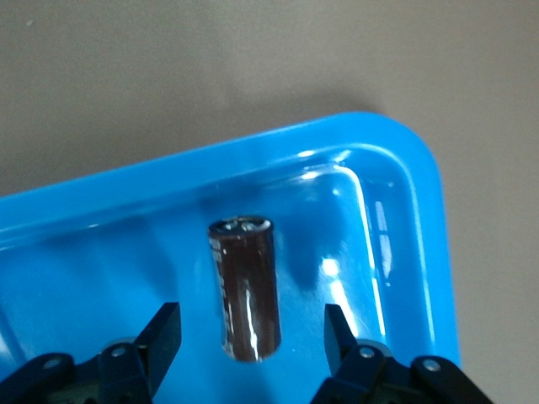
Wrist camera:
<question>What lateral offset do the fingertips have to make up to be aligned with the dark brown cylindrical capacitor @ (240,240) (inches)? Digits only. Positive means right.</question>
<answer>-0.1</answer>
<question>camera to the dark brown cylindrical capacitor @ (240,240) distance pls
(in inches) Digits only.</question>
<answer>5.2</answer>
